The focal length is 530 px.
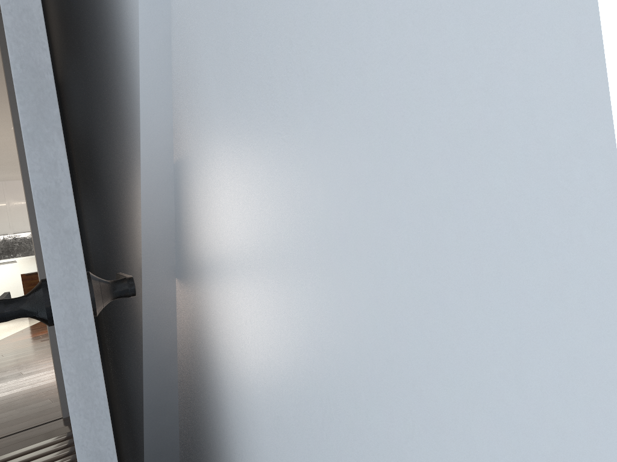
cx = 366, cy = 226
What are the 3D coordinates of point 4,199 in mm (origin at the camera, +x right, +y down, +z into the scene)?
(-6964, -507, 10189)

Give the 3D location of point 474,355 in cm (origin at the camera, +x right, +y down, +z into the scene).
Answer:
(5, 6, 25)

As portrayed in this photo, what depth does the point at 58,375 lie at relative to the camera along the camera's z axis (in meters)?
3.26

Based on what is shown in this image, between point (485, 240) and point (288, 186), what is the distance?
0.22 metres

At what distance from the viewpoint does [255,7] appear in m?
0.42

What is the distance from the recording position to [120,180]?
0.88 meters

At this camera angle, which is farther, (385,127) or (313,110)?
(313,110)

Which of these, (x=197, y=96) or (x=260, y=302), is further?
(x=197, y=96)

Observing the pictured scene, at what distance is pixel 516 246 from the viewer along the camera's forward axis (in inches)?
8.6

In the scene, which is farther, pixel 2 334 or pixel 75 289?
pixel 2 334

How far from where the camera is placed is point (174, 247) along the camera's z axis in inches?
33.5

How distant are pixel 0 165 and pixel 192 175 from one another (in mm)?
9558

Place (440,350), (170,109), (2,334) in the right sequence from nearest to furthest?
1. (440,350)
2. (170,109)
3. (2,334)

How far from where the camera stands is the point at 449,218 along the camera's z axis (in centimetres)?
25

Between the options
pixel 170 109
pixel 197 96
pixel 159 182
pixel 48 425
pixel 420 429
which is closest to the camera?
pixel 420 429

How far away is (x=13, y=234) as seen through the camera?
10.3 metres

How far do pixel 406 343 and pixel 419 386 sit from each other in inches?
1.0

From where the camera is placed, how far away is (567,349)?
0.67 ft

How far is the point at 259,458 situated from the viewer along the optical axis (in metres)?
0.60

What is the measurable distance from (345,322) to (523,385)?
160mm

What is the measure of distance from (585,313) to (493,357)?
0.19 feet

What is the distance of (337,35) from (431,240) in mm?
142

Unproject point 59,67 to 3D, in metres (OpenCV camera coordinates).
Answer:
(-0.76, -0.39, 1.31)
